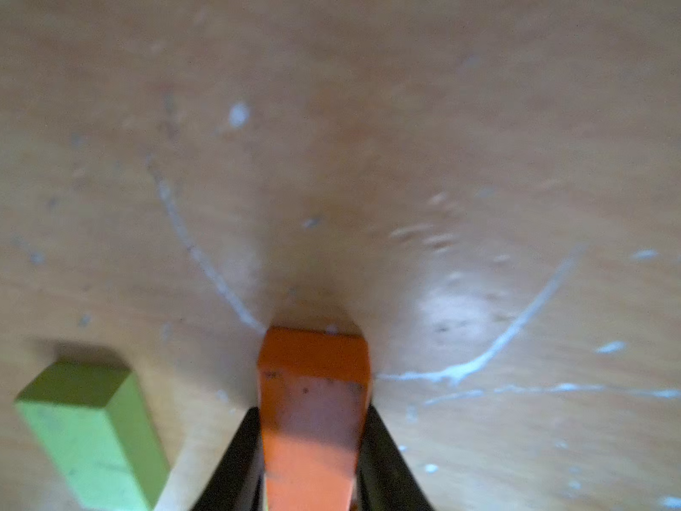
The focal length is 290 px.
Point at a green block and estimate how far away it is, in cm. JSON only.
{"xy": [81, 409], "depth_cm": 8.7}
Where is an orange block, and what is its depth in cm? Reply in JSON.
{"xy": [311, 368], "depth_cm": 7.3}
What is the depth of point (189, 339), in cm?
8.8
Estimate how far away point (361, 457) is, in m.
0.084
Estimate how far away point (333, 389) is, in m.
0.073
